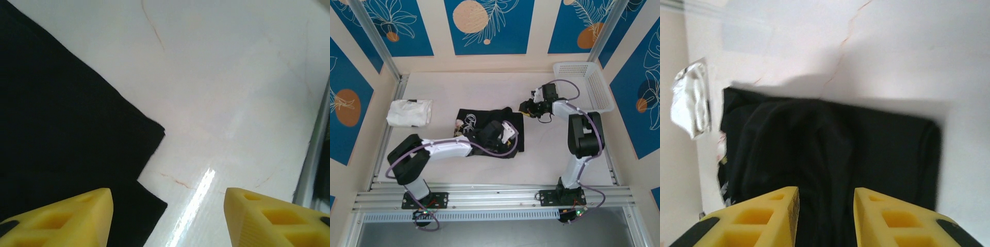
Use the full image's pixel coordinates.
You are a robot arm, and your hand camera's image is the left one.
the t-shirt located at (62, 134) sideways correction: left 0.085 m
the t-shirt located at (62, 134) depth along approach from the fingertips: 0.072 m
